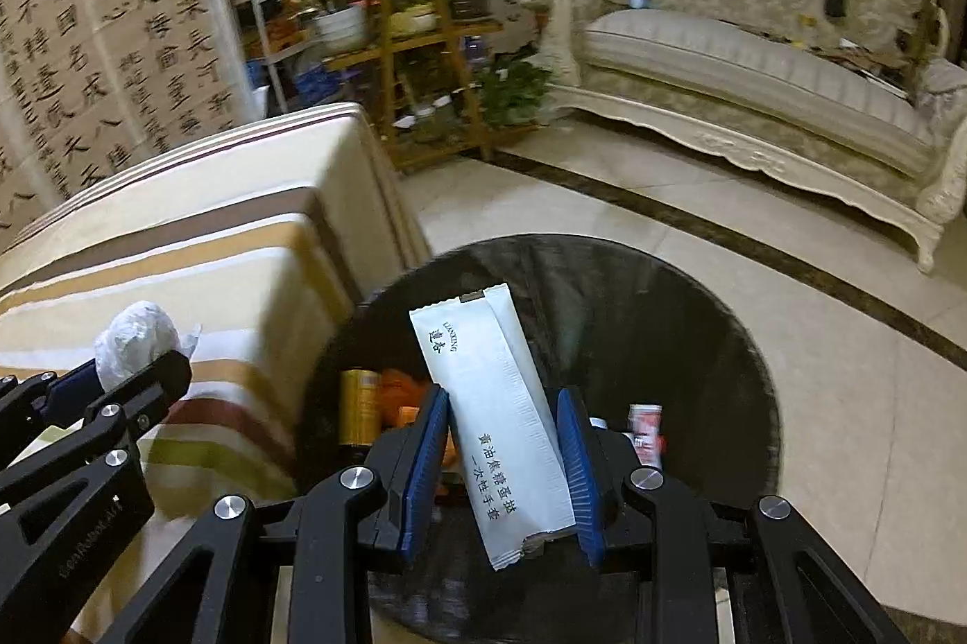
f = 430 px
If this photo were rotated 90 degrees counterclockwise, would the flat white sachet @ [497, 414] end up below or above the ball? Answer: above
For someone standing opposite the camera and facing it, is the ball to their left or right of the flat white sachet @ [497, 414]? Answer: right
